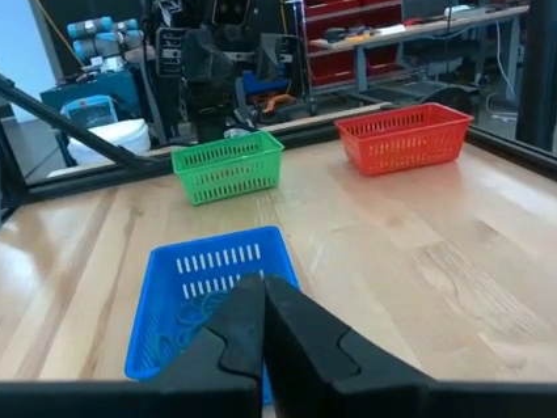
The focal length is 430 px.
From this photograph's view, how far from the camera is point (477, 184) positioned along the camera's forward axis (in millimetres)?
528

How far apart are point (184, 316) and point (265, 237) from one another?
0.098 m

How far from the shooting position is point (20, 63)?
4.484 m

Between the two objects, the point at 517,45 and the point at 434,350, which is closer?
the point at 434,350

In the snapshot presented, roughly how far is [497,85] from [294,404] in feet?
13.623

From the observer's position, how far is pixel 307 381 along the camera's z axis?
2.66 inches

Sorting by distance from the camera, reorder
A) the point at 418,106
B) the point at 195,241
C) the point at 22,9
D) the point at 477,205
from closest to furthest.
the point at 195,241 → the point at 477,205 → the point at 418,106 → the point at 22,9

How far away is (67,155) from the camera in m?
2.425

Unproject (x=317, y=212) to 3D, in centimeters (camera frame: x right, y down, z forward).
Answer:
(4.5, 0.5, 51.7)

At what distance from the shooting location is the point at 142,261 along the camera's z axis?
0.465 meters

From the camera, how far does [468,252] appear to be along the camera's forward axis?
1.331 ft

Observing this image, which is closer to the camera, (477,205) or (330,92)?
(477,205)

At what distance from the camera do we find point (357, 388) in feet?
0.184

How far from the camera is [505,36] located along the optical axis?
3.484 m

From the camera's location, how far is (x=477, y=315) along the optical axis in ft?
1.085

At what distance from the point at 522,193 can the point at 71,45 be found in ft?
9.173

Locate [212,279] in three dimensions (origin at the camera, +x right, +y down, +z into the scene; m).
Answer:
(-0.059, 0.063, 0.374)

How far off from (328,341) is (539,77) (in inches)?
82.57

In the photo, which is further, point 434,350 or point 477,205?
point 477,205

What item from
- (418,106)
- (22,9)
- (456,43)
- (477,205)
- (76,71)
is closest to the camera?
(477,205)

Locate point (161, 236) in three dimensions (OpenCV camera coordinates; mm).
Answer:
(-145, 34, 513)

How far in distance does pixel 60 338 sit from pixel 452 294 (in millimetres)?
334

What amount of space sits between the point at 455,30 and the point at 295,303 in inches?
144.51
